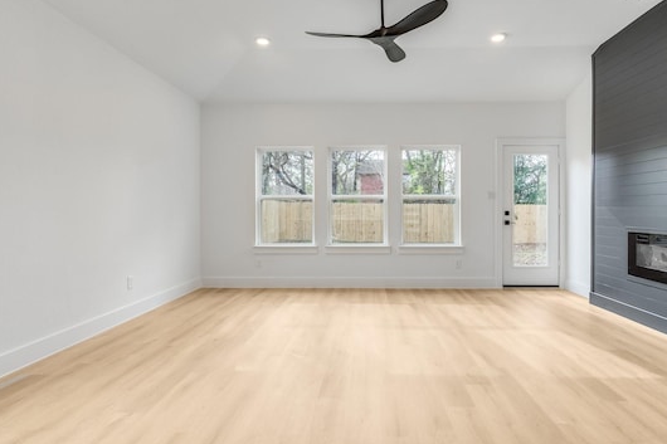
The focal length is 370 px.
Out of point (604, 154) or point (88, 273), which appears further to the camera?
point (604, 154)

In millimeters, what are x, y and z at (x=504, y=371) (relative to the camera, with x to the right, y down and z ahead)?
(1123, 979, 2360)

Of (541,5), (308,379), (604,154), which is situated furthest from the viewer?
(604,154)

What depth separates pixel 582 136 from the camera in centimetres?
441

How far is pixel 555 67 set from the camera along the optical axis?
13.7 ft

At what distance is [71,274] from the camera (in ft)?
9.95

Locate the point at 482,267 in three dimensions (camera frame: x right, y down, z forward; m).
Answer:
(2.07, 0.62, 4.96)

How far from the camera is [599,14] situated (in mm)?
3225

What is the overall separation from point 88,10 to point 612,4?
14.4 feet

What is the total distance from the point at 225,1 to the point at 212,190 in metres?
2.61

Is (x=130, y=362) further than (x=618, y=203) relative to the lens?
No

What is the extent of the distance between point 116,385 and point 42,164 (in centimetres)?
166

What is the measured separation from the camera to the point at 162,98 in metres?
4.26

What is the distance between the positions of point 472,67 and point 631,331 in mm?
3213

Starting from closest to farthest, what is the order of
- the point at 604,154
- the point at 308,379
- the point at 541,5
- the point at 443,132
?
the point at 308,379
the point at 541,5
the point at 604,154
the point at 443,132

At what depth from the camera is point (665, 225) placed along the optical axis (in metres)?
3.05

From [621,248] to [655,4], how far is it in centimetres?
229

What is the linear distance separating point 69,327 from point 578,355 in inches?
152

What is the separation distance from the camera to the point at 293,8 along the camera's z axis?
10.7 feet

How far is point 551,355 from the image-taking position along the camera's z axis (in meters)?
2.62

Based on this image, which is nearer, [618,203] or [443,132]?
[618,203]

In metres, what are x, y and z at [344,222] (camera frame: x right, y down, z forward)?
(0.17, 0.00, 5.20)

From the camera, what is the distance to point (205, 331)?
333cm
